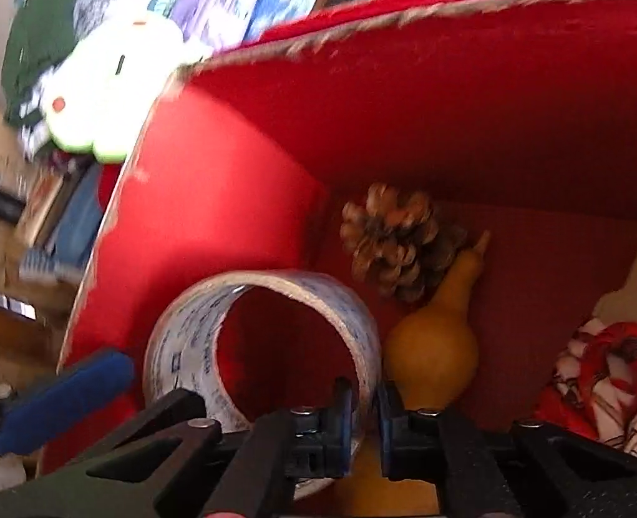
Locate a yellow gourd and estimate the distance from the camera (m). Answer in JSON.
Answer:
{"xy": [434, 345], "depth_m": 0.170}

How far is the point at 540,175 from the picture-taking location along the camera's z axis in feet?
0.553

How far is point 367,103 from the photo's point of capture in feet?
0.547

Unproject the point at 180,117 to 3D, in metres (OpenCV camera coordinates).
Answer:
(-0.060, -0.061, 0.189)

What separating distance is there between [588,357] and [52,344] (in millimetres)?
2657

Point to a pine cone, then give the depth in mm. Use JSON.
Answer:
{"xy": [397, 245], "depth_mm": 194}

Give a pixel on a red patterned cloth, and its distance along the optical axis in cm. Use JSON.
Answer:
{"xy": [614, 376], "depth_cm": 12.7}

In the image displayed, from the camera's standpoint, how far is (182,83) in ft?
0.610

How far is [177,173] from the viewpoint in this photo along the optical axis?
192 mm

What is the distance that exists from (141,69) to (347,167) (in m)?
0.226

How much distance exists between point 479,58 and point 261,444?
0.380 ft

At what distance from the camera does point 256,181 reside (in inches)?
8.97

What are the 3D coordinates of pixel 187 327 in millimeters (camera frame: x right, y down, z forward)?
(-50, 26, 171)

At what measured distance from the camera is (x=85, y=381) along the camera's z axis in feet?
0.445

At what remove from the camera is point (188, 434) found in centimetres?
8.5

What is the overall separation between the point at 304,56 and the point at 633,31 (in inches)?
4.08

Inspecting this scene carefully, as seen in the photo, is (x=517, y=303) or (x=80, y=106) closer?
(x=517, y=303)

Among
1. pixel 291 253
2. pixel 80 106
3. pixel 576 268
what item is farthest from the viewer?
pixel 80 106

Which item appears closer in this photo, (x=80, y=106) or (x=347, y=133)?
(x=347, y=133)

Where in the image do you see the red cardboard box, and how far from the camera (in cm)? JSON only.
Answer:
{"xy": [490, 108], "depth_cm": 14.2}

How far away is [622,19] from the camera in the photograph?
0.084m
